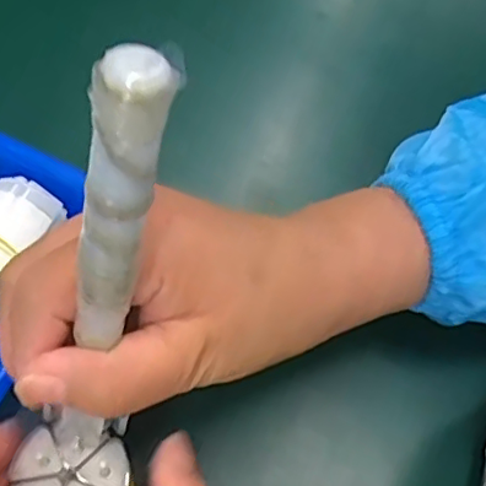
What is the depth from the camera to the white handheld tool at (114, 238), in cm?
19.6
